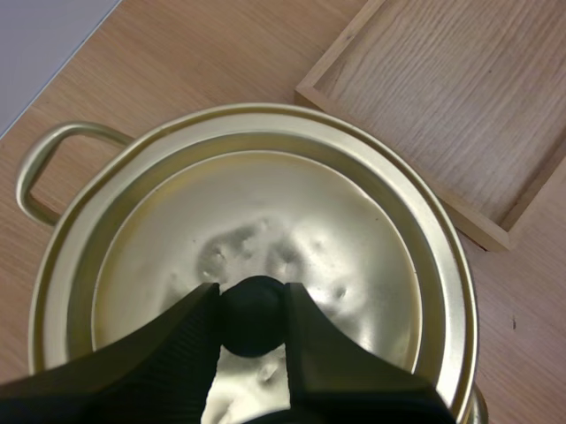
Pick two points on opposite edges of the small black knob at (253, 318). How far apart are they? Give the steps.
Actual span ~ 2.7 cm
Edge pixels: (253, 276), (253, 357)
Span in pixels = 357 - 276 = 81 px
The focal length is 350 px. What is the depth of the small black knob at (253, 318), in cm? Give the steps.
Distance = focal length * actual span / span in pixels = 350 * 2.7 / 81 = 11.7 cm
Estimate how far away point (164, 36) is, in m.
0.24
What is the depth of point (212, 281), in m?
0.14
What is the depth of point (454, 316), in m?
0.14
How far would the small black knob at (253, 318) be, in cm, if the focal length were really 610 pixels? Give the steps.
Distance = focal length * actual span / span in pixels = 610 * 2.7 / 81 = 20.3 cm
